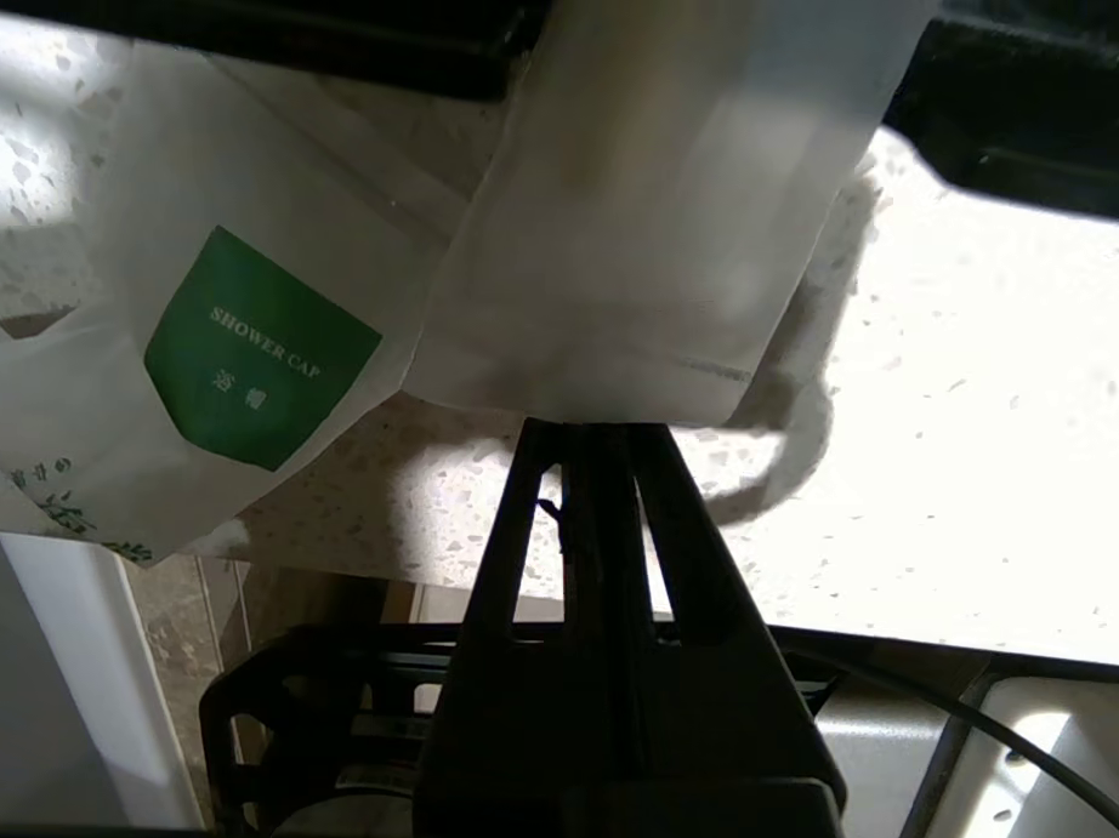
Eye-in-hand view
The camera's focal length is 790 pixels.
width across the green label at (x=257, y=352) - 28 mm.
